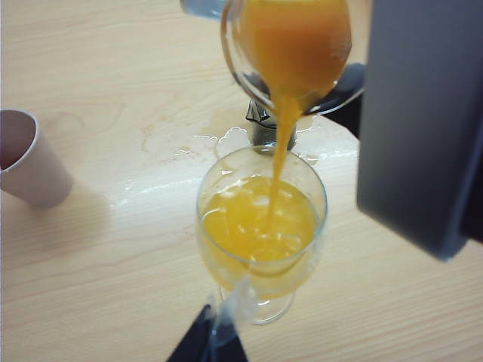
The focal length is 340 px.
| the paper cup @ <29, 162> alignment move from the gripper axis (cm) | 19.3 left, 5.9 down |
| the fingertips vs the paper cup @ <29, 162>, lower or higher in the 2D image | lower |
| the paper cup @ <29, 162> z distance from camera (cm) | 31.7 |
